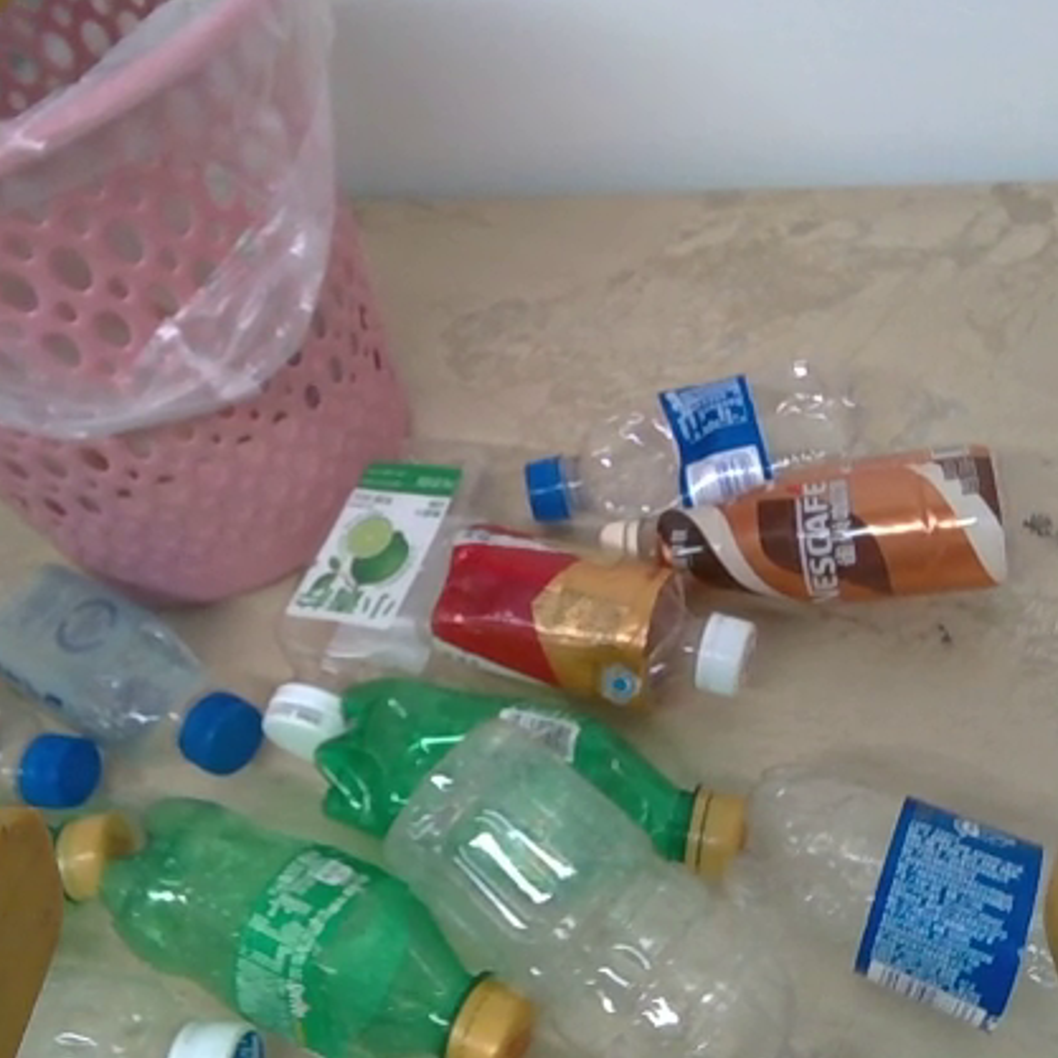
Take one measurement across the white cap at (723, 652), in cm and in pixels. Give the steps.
Physical size ≈ 3.0 cm
Edges: (710, 692), (735, 618)
Size in pixels = √((735 − 710)² + (692 − 618)²) = 78 px
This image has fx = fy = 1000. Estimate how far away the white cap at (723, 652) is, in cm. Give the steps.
Depth = focal length × physical size ÷ size in pixels = 1000 × 3.0 ÷ 78 = 38.5 cm
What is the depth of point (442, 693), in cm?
38.6
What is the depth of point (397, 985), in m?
0.31
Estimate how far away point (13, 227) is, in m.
0.32
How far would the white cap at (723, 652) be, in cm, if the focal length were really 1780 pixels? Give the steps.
Depth = focal length × physical size ÷ size in pixels = 1780 × 3.0 ÷ 78 = 68.5 cm
